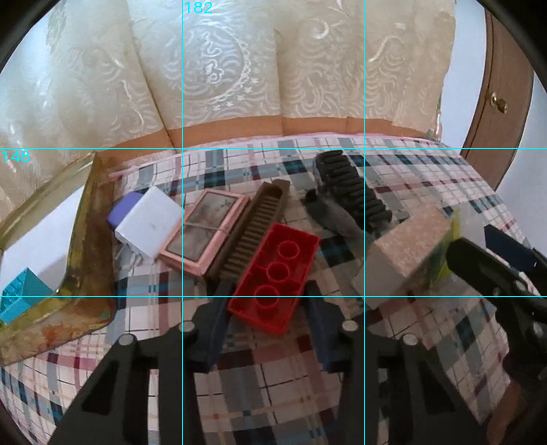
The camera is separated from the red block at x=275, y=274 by 4.7in.
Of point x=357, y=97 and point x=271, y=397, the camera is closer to point x=271, y=397.
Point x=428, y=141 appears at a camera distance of 11.6in.
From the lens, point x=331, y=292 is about 5.0in away.
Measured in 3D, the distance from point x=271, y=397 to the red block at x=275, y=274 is 2.8in.
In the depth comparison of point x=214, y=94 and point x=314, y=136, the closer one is point x=214, y=94.
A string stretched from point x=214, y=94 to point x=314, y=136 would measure 5.4in.
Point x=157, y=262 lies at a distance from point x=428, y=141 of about 18.8in.
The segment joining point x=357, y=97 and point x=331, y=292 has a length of 10.4in.
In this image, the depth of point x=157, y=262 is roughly 5.6in.
